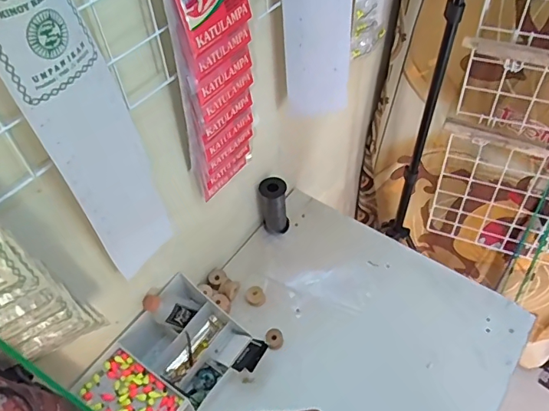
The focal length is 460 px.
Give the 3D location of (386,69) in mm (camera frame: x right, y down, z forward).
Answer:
(255, -311, 1061)

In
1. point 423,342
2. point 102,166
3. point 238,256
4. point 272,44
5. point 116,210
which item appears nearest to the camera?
point 102,166

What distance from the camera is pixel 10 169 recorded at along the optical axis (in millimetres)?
425

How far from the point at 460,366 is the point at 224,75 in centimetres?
56.9

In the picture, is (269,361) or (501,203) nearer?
(269,361)

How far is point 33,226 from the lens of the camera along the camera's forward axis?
0.47m

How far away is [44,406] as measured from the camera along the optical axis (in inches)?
19.12

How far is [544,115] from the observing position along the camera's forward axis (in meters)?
0.89

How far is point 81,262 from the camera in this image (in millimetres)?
553

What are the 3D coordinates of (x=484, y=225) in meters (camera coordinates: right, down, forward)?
(0.493, 0.048, 1.093)

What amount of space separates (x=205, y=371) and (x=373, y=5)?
670 millimetres

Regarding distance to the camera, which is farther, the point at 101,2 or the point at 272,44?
the point at 272,44

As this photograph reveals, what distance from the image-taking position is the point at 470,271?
128.9 cm

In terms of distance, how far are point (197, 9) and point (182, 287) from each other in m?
0.45

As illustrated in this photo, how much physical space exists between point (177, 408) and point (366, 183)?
86.1 cm

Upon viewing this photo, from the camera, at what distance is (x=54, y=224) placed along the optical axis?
491 millimetres

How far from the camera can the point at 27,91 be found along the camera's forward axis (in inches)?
14.71

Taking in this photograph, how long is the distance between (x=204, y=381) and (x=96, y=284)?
251 millimetres

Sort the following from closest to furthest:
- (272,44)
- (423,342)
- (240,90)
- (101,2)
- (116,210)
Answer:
(101,2) < (116,210) < (240,90) < (272,44) < (423,342)

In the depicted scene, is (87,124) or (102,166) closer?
(87,124)

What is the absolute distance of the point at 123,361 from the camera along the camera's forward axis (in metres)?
0.67

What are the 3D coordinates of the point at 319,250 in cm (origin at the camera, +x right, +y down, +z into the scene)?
(8.3, 8.3, 86.4)

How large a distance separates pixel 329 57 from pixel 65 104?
0.41 meters
